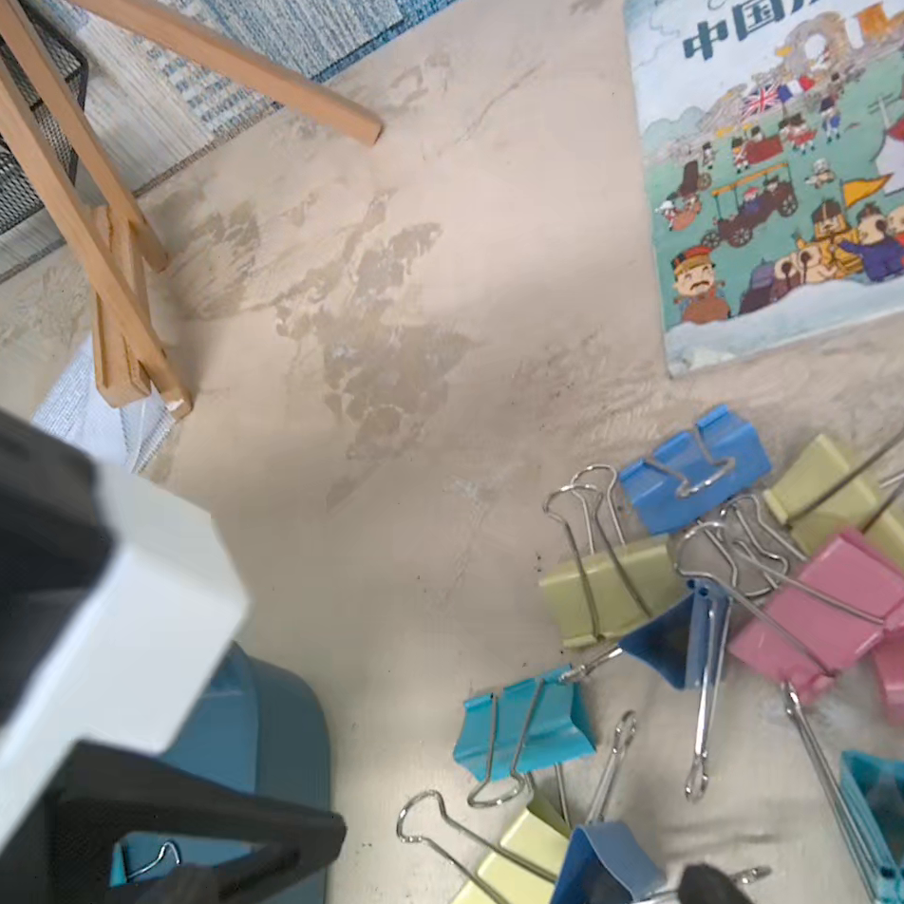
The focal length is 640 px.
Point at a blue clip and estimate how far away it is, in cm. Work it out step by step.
Pixel: (704, 463)
Edges: (672, 435), (718, 506)
Apparent size = sqrt((718 - 672)^2 + (506 - 435)^2) = 85 px
Actual size: about 3.3 cm
Distance = focal length * actual size / apparent size = 640 * 3.3 / 85 = 24.8 cm
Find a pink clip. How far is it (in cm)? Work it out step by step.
Pixel: (856, 578)
Edges: (772, 678), (890, 561)
Apparent size = sqrt((890 - 772)^2 + (678 - 561)^2) = 166 px
Actual size: about 5.1 cm
Distance = focal length * actual size / apparent size = 640 * 5.1 / 166 = 19.7 cm
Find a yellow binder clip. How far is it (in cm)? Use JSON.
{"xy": [609, 590], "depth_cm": 25.1}
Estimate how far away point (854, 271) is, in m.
0.254
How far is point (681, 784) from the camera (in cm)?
23.7
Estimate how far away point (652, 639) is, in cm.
21.4
